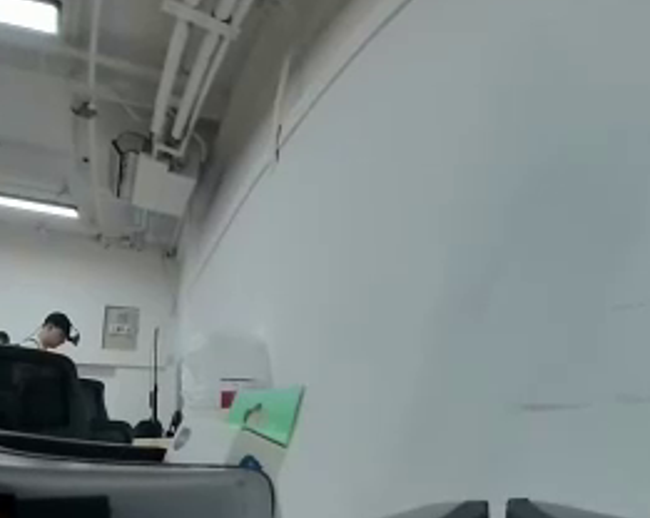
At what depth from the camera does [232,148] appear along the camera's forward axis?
9.753 ft

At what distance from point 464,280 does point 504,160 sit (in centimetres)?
20.0

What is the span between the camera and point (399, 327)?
699mm

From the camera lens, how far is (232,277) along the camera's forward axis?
2112 millimetres

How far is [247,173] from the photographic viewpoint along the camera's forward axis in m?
2.265

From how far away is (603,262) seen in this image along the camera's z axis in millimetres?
353

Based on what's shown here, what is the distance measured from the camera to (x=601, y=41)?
0.413 meters

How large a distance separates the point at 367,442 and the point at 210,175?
329.7cm

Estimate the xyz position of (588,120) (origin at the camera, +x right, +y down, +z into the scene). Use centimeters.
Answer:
(32.7, -20.2, 41.1)

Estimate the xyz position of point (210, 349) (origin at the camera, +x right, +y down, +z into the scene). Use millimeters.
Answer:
(-390, 288, 1319)

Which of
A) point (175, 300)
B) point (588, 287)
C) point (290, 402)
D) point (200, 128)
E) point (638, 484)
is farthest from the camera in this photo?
point (175, 300)

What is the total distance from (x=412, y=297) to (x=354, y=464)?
39.8 centimetres

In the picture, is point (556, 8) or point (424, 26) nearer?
point (556, 8)

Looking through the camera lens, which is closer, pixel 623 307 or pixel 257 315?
pixel 623 307

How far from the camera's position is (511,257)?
486 mm

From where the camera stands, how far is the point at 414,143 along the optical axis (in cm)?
78.4

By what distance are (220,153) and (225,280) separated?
59.94 inches

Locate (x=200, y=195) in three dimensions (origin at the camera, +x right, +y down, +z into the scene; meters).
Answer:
(-1.225, -0.618, 3.991)

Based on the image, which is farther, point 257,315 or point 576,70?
point 257,315

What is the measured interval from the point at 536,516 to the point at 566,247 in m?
0.423

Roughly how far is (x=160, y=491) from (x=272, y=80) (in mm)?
2532

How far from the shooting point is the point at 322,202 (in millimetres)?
1162

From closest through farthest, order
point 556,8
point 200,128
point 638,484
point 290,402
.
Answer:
point 290,402
point 638,484
point 556,8
point 200,128
